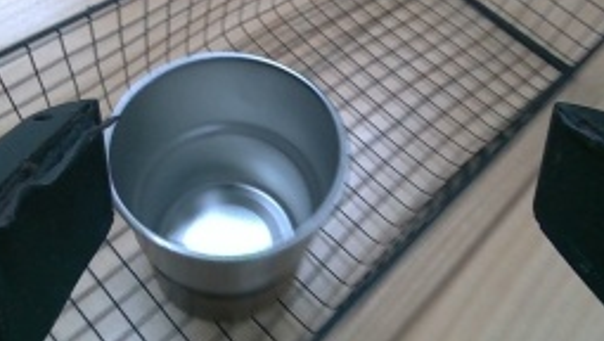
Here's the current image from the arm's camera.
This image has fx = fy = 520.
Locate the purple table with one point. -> No purple table visible.
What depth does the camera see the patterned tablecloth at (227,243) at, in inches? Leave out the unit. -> Not found.
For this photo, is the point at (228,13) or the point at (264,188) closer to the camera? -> point at (264,188)
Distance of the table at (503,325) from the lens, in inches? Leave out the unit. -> 9.4
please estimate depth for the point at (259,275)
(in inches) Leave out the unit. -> 6.9
